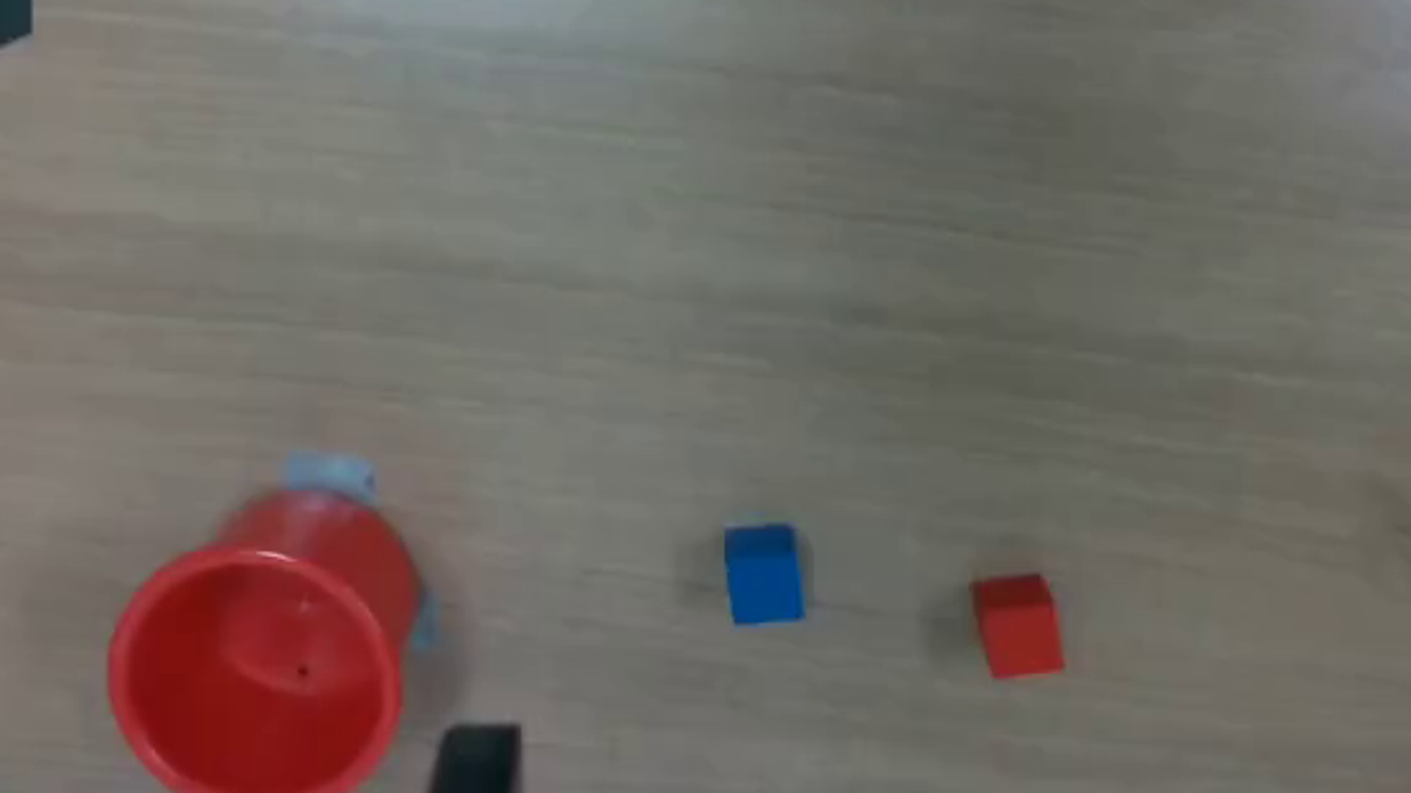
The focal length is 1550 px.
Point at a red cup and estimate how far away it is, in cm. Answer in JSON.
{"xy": [255, 651], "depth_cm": 57.4}
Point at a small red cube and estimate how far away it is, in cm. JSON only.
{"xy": [1018, 631], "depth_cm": 53.8}
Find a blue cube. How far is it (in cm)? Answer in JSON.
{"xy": [763, 557], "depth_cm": 53.8}
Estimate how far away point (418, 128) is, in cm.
53.6
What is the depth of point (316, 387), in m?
0.558
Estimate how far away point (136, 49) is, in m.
0.535
